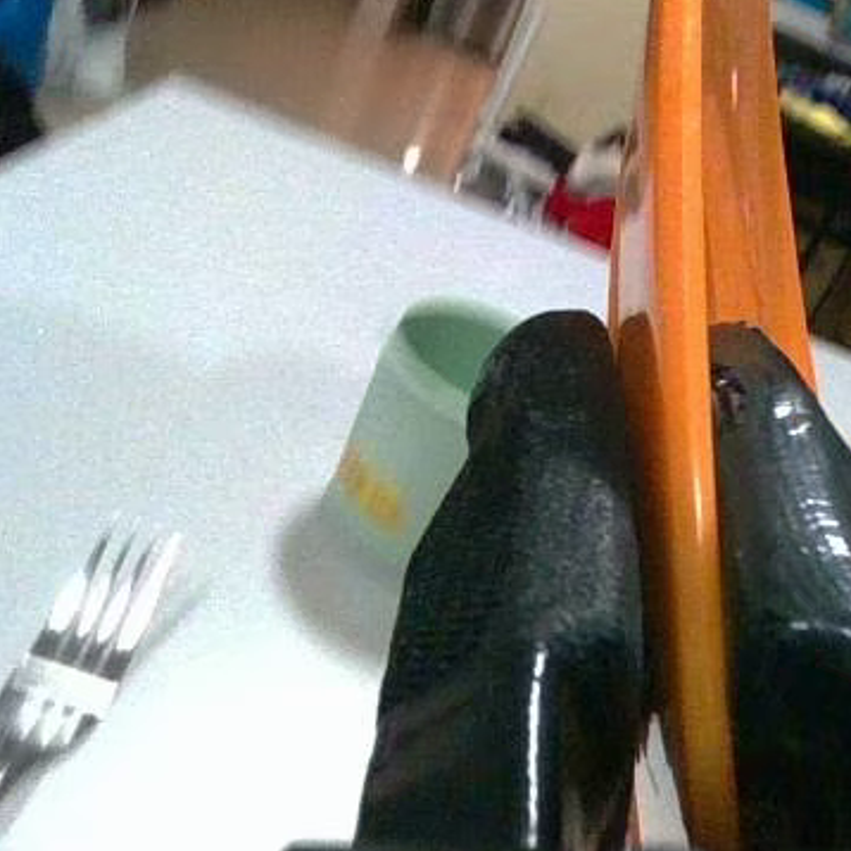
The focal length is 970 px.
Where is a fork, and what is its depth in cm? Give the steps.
Pixel: (48, 669)
Edge pixels: (12, 673), (95, 724)
Span in pixels = sqrt((95 - 12)**2 + (724 - 673)**2) = 97 px
Actual span ~ 2.8 cm
Depth = focal length * actual span / span in pixels = 970 * 2.8 / 97 = 28.0 cm
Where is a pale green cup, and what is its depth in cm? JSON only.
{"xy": [410, 452], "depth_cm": 32.5}
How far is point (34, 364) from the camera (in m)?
0.384
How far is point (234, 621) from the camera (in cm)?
31.3
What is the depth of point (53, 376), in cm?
38.3
